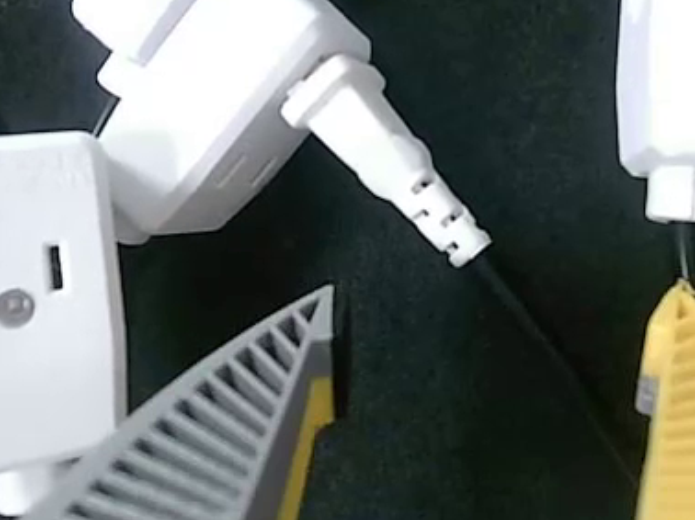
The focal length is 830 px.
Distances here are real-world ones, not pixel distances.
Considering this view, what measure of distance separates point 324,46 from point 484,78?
0.104ft

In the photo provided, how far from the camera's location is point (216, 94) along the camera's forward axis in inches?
5.23

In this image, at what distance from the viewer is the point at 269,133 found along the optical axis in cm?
14.0

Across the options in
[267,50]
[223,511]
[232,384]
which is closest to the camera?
[223,511]

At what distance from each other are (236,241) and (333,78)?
0.044 meters

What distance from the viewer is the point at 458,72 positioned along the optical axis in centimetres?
14.6

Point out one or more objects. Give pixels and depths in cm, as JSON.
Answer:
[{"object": "white outlet socket", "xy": [0, 293], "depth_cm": 12.2}]

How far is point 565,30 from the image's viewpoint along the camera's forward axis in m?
0.140

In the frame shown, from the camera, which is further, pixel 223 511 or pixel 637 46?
pixel 637 46

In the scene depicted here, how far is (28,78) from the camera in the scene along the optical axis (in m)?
0.181

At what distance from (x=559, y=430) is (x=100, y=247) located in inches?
3.07

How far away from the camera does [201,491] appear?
9.0cm

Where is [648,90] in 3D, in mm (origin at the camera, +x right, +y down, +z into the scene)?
(39, -22, 106)

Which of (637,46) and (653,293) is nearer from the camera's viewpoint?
(637,46)

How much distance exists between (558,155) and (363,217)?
0.037 meters

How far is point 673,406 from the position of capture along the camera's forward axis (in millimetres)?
104

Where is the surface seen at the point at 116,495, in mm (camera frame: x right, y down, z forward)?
(-24, 24, 90)

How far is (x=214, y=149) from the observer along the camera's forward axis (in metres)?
0.135
